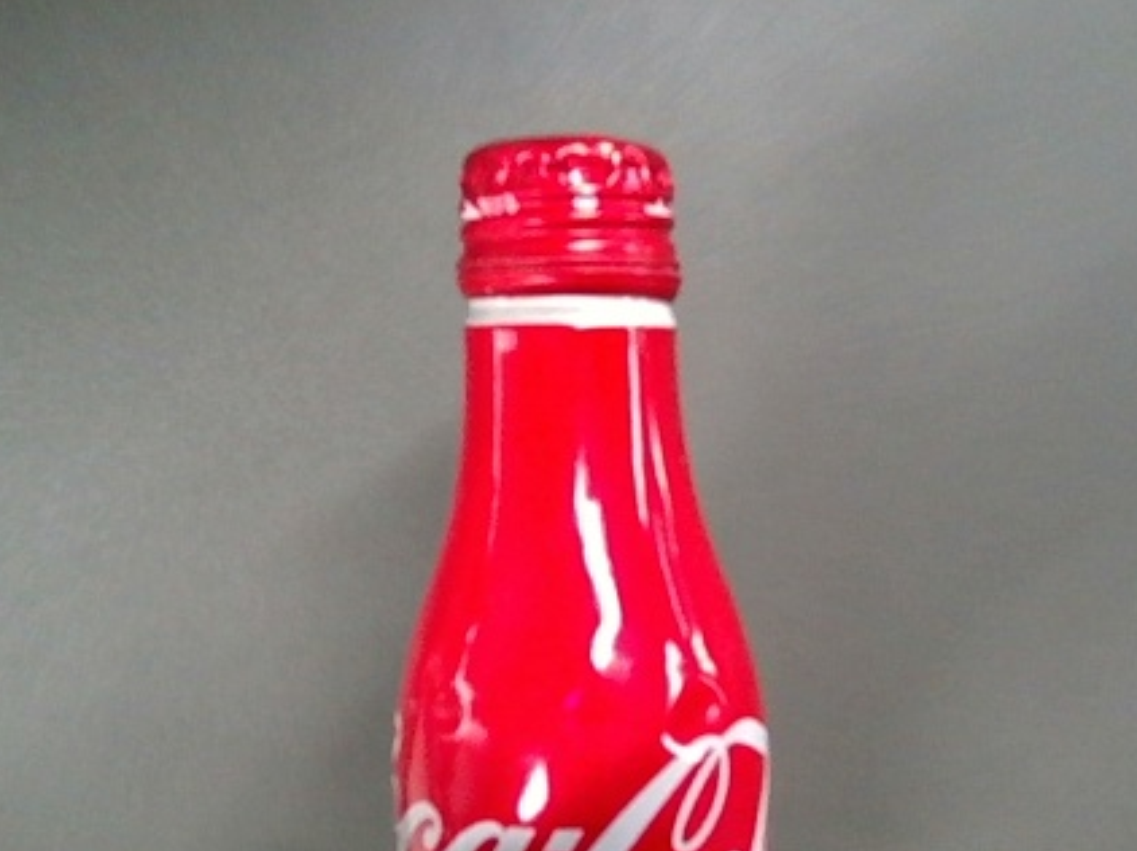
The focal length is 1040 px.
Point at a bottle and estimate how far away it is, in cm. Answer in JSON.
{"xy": [583, 720], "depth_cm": 11.5}
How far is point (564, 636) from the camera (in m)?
0.117
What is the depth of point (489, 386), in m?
0.123
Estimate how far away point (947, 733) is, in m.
0.297
